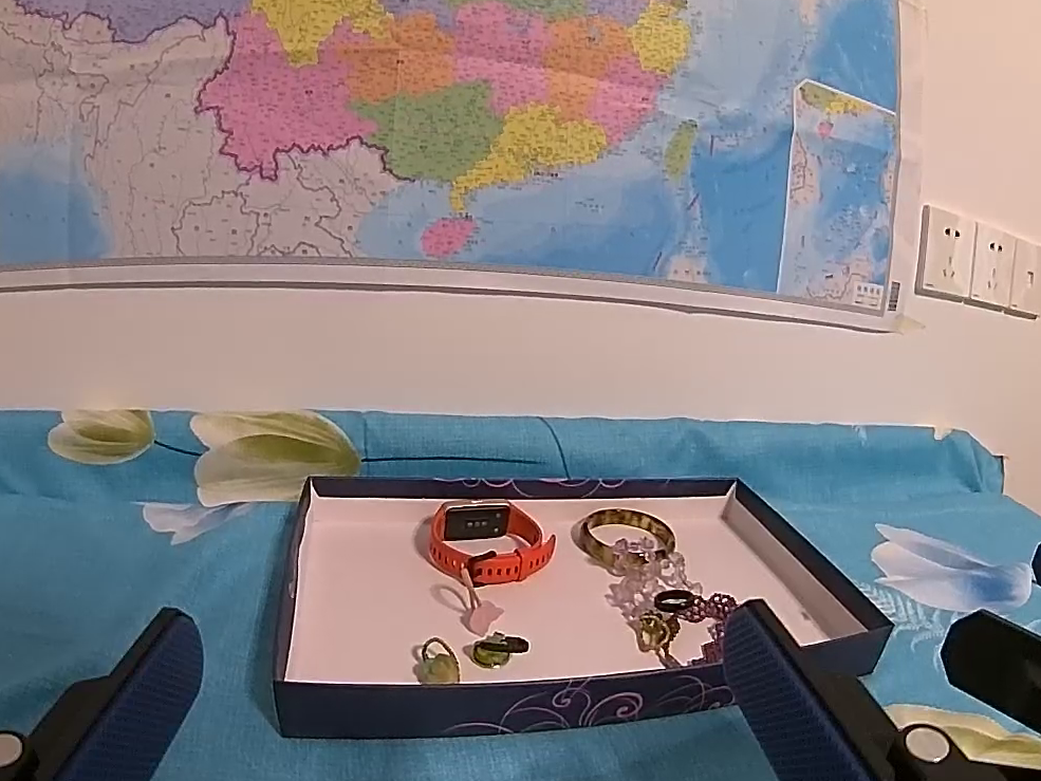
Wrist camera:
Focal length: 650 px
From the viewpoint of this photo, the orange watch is 386 millimeters away.
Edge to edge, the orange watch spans 70 millimeters.
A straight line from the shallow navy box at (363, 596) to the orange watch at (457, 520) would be 82 millimeters long.
